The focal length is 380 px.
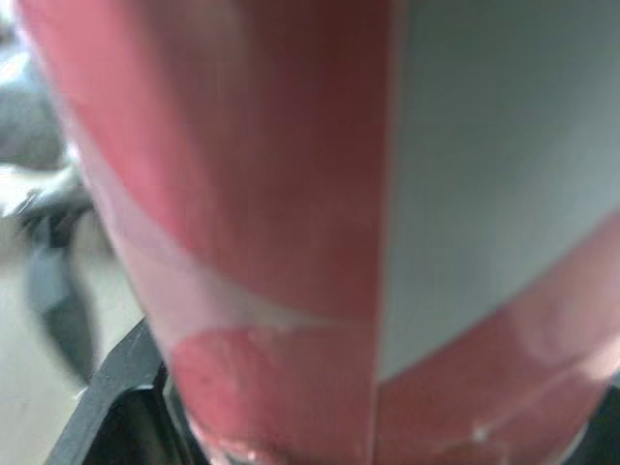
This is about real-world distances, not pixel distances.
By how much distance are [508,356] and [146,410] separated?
0.060 m

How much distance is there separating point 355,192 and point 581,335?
0.158ft

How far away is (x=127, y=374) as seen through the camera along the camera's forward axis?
0.064 meters

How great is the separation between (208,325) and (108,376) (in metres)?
0.021

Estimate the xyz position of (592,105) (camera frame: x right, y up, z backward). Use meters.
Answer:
(0.035, 0.016, -0.047)

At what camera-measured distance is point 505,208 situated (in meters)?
0.051

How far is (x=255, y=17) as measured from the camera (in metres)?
0.041

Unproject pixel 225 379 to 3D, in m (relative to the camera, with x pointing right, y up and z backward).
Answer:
(-0.015, -0.025, -0.064)

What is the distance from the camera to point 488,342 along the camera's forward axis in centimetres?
6.0

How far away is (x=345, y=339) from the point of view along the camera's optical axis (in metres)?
0.058

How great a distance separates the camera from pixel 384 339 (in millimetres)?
58

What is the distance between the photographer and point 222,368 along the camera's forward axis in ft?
0.209

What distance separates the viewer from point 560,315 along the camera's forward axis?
62 millimetres

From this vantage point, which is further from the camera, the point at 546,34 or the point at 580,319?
the point at 580,319

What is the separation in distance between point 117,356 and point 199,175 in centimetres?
4.0

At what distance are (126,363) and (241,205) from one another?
39 mm

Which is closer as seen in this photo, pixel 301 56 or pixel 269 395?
pixel 301 56

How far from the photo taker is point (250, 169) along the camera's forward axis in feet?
0.160

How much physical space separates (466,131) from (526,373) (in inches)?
1.68

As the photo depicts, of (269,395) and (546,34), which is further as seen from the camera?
(269,395)

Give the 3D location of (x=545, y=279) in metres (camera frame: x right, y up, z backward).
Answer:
(0.036, -0.007, -0.058)
